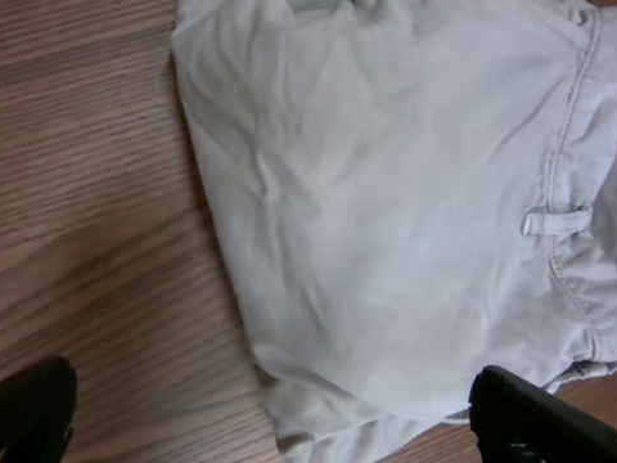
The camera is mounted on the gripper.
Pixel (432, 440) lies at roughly 29.3 cm from the camera.
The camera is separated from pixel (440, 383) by 22.7 cm.
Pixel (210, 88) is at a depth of 20.1 cm.
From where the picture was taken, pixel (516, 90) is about 22.1 cm away.
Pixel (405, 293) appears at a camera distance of 21.7 cm.
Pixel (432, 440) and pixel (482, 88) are 23.0 cm apart.
